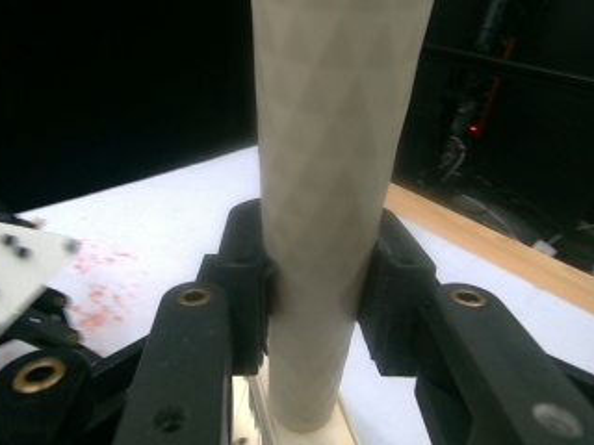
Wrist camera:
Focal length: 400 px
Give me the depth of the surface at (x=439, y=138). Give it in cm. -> Roughly 173.2 centimetres.
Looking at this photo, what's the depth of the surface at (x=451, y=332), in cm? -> Roughly 6.4 centimetres.
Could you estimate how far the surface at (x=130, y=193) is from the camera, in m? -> Roughly 0.456 metres.
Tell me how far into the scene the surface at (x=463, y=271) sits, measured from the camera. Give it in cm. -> Roughly 39.3 centimetres.
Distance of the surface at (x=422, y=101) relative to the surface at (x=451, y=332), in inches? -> Roughly 59.3 inches.
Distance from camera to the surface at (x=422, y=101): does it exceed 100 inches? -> No.
